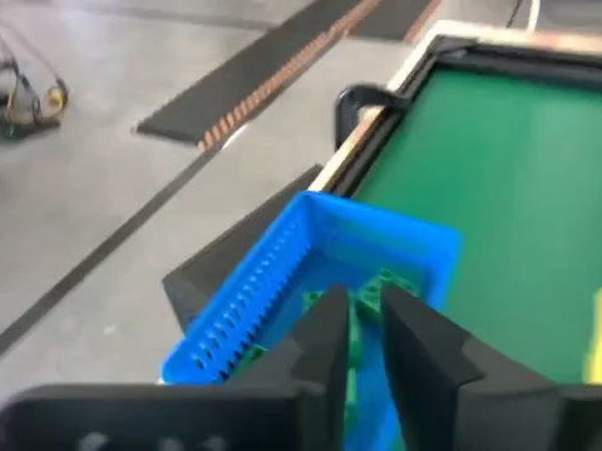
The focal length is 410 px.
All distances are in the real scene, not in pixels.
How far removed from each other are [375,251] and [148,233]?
144.6 centimetres

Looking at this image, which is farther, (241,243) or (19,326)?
(19,326)

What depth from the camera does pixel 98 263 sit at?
150.1 cm

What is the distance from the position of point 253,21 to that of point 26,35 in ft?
6.12

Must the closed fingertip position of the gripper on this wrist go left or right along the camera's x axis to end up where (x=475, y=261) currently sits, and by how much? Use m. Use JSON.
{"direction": "right", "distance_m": 0.113}

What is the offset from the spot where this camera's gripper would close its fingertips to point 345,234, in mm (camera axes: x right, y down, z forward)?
(14, -14, 180)

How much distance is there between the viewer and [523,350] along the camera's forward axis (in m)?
0.24

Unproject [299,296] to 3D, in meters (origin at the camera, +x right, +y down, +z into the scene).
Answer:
(-0.001, 0.050, 0.284)

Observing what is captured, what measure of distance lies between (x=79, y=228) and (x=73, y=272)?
241 mm

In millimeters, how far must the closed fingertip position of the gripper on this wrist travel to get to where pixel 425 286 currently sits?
161

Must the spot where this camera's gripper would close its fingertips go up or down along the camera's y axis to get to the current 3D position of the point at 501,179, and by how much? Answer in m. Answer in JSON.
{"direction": "up", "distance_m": 0.062}

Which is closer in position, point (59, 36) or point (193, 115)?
point (193, 115)

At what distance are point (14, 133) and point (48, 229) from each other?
3.083 ft

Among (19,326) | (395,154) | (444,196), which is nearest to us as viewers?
(444,196)

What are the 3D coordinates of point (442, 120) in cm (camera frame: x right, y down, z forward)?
(15.4, -11.4, 43.3)

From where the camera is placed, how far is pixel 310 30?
2836 mm

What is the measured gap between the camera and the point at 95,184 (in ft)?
6.09

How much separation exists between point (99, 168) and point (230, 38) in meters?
1.49

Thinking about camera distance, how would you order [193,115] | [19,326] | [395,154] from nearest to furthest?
[395,154]
[19,326]
[193,115]

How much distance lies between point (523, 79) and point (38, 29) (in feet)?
13.49

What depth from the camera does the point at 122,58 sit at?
2881 millimetres

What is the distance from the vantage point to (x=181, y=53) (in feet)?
9.26

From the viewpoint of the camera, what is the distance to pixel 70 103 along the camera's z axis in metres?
2.46

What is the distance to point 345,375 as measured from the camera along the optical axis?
0.07 metres

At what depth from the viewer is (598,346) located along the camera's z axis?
0.605 ft

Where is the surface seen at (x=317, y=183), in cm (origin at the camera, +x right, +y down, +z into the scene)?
(1.6, -3.7, 36.0)

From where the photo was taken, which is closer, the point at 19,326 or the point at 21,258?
the point at 19,326
